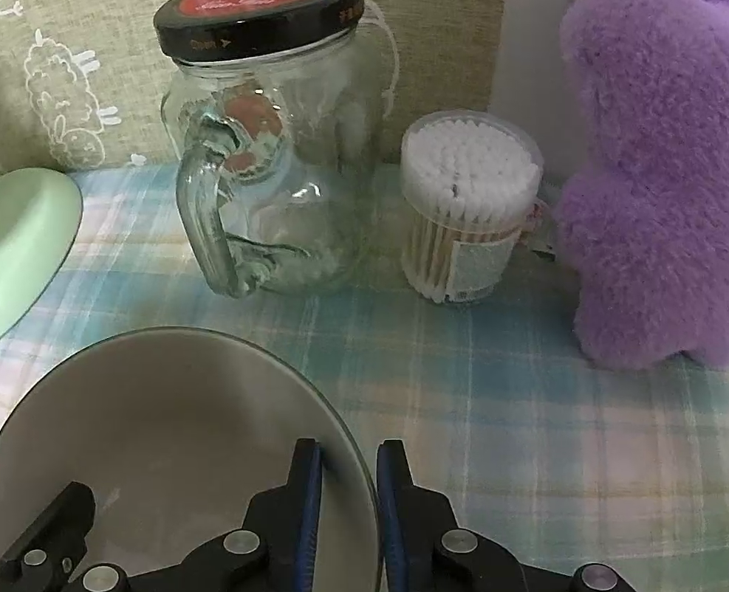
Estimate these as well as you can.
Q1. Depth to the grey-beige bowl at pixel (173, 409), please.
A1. 0.139 meters.

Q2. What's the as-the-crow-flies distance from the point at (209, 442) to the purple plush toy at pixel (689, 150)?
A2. 0.206 meters.

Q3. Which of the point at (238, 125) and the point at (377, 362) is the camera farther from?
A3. The point at (377, 362).

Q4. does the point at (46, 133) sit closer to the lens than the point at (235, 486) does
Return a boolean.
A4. False

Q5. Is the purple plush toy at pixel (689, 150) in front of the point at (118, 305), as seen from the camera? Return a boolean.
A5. True

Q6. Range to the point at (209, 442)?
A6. 0.144 meters.

